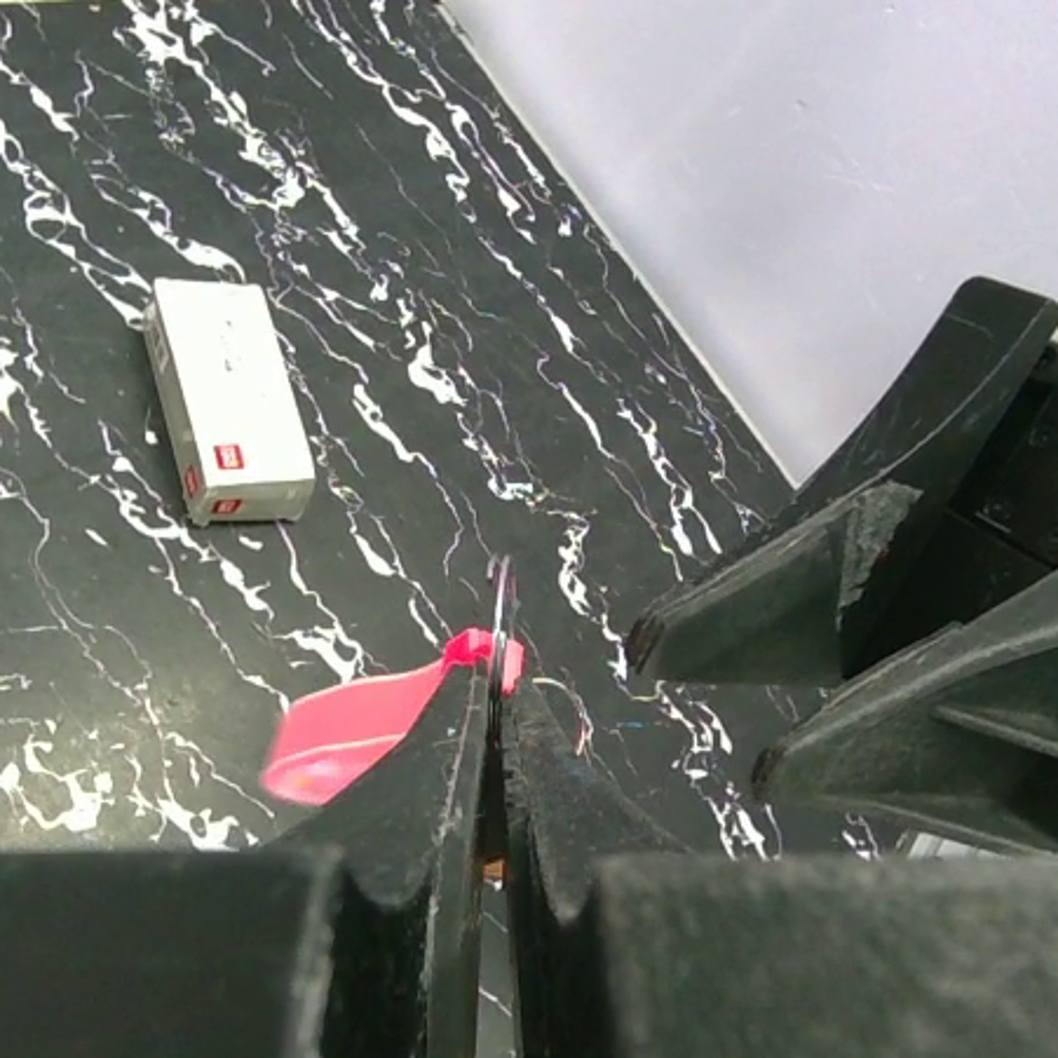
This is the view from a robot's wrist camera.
The breadth of the white box is about 6 centimeters.
The distance between the camera and the white box comes out to 42 centimeters.
Physically, the white box is about 12 centimeters in length.
